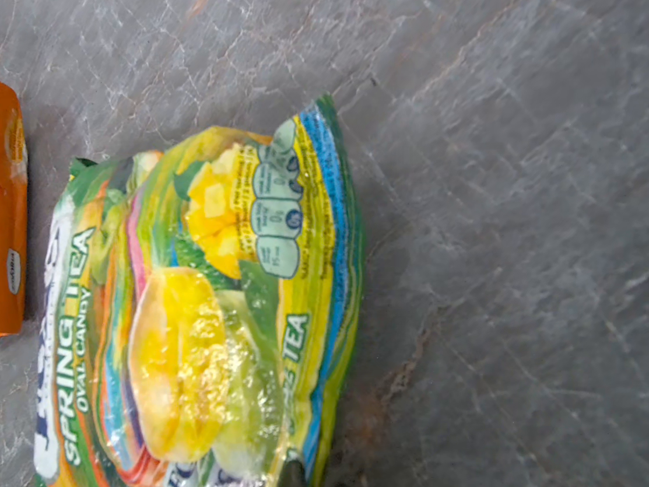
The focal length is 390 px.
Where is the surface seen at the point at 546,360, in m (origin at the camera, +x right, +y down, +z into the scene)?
(0.050, 0.025, 0.090)

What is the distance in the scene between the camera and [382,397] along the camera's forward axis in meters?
0.107

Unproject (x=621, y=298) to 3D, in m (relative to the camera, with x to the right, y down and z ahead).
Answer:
(0.063, 0.011, 0.085)

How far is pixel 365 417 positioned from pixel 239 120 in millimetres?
106

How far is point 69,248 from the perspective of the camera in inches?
5.37

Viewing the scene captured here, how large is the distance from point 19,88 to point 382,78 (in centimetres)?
25.8

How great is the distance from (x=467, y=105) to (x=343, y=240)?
4.8cm

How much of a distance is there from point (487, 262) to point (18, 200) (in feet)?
0.796

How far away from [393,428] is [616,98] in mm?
90

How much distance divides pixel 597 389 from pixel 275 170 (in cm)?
8.5

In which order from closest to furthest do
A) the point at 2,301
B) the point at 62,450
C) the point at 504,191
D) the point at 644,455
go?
the point at 644,455, the point at 504,191, the point at 62,450, the point at 2,301

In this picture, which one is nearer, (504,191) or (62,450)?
(504,191)

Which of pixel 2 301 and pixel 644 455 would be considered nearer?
pixel 644 455

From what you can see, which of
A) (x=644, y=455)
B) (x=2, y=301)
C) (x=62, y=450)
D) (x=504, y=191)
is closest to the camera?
(x=644, y=455)

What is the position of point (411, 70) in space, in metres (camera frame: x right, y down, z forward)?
(0.025, -0.047, 0.117)

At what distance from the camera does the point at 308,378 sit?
0.292 ft

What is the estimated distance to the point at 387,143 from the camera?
4.62 inches

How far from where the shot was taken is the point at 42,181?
222 mm

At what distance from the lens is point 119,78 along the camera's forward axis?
0.637 ft

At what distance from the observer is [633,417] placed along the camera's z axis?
0.267 feet

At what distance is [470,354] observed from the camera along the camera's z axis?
98 millimetres

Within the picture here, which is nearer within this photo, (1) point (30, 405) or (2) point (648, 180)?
(2) point (648, 180)

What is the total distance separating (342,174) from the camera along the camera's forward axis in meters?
0.101
